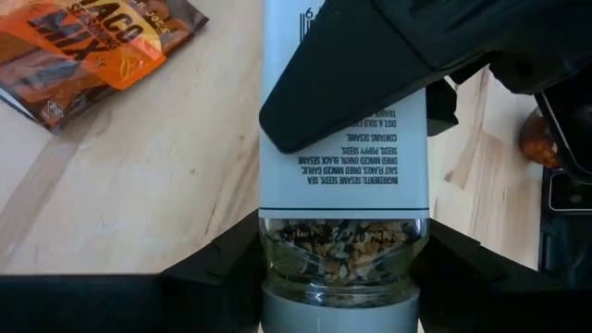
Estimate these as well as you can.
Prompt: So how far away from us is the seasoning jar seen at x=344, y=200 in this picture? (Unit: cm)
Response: 7.0

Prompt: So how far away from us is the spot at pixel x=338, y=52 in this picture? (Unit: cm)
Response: 6.5

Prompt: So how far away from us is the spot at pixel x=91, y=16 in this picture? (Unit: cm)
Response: 18.1

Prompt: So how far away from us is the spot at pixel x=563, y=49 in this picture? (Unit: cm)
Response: 6.6

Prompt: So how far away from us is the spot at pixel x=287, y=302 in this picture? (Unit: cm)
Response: 7.2

